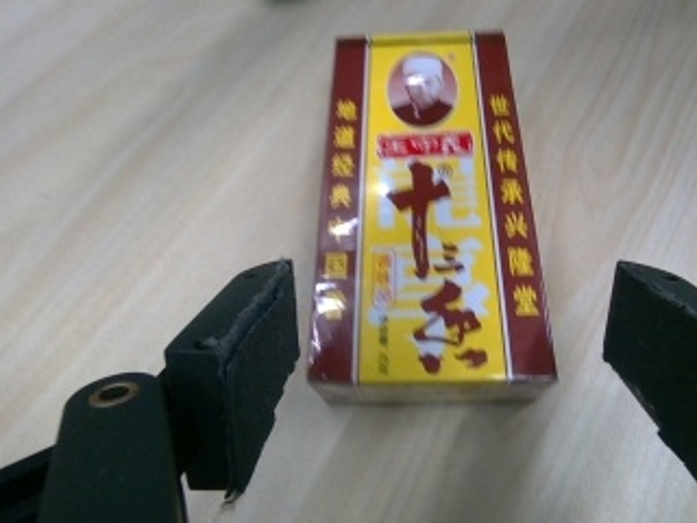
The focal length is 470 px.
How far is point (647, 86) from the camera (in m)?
0.18
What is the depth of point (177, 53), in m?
0.20
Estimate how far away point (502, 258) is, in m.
0.12
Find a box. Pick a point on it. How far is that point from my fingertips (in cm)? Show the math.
Where the fingertips would meet: at (454, 288), depth ≈ 11.2 cm
Box: at (432, 325), depth ≈ 11.2 cm
Ahead = object depth - fingertip depth = 11.2 - 11.2 = 0.0 cm
Right of the fingertips ≈ -0.5 cm
Down from the fingertips ≈ 0.9 cm
Straight-line distance = √(ahead² + right² + down²) = √(0.0² + (-0.5)² + 0.9²) = 1.0 cm
